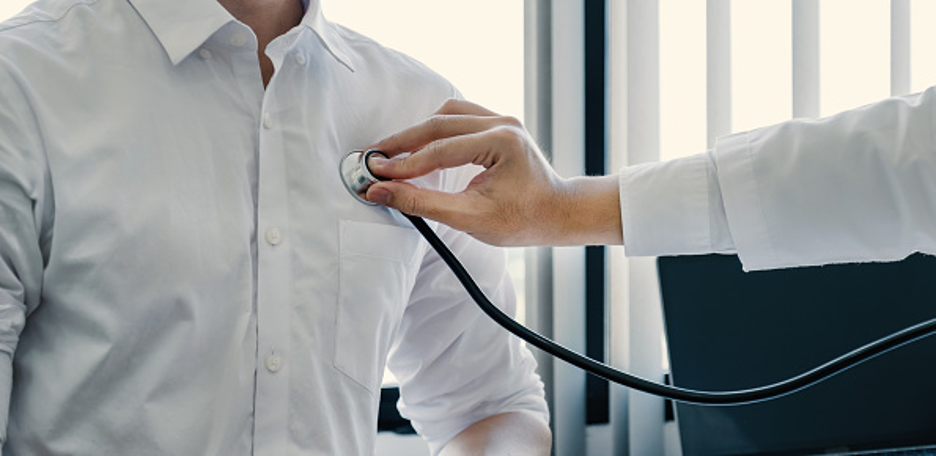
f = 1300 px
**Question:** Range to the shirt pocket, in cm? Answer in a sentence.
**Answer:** Looking through the camera, the shirt pocket is about 102.6 centimeters away.

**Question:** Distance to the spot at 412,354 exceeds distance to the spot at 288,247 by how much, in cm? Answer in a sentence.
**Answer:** The offset in depth of the spot at 412,354 relative to the spot at 288,247 is 18.8 centimeters.

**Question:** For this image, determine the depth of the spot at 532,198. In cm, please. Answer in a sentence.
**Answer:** Seen from the camera, the spot at 532,198 lies at a depth of 99.5 centimeters.

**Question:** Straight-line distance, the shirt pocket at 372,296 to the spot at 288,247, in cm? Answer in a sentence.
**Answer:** The segment joining the shirt pocket at 372,296 and the spot at 288,247 has a length of 8.4 centimeters.

